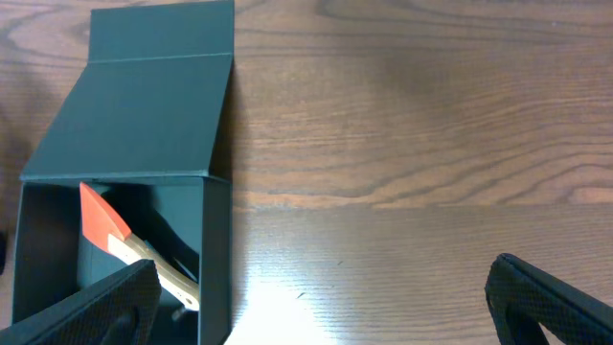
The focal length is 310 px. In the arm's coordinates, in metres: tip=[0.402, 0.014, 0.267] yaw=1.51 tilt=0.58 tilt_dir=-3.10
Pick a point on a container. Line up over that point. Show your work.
Container: pixel (144, 125)
Where the gripper would land: (321, 235)
Offset right in the image ≈ -0.197 m
Offset up in the image ≈ 0.122 m
Image right, in the arm's axes = (cos(yaw), sin(yaw)) = (cos(1.51), sin(1.51)) = (0.061, 0.998)
Image up, in the arm's axes = (-sin(yaw), cos(yaw)) = (-0.998, 0.061)
Move = offset right × image right + offset up × image up = -0.197 × (0.061, 0.998) + 0.122 × (-0.998, 0.061) = (-0.134, -0.189) m
Goal = tip + move = (0.402, 0.014) + (-0.134, -0.189) = (0.268, -0.175) m
Length of the move = √((-0.134)² + (-0.189)²) = 0.232 m
Lined up to begin with (within 0.02 m)? 0.232 ≥ 0.02, so no
